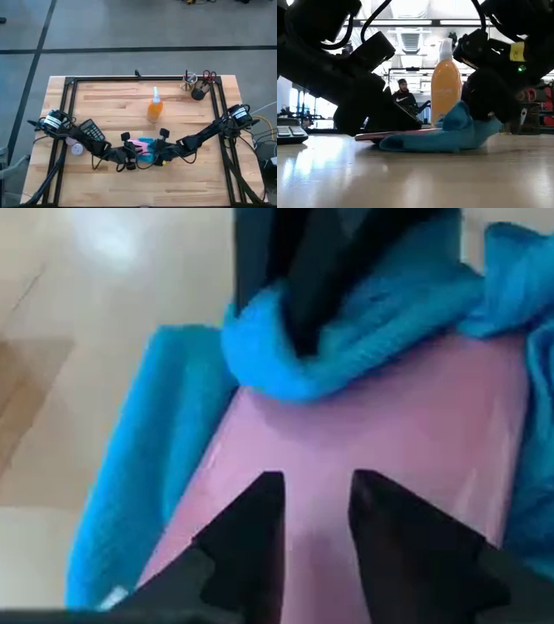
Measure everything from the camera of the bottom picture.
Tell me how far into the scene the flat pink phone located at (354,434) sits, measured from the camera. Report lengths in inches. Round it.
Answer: 5 in.
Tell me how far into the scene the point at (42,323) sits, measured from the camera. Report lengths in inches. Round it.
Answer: 9 in.
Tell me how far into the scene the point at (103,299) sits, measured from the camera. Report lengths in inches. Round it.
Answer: 9 in.
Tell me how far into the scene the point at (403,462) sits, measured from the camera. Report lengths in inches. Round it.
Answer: 5 in.
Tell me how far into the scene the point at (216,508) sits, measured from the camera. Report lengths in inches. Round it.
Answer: 5 in.
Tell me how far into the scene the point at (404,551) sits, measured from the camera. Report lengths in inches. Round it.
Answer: 3 in.
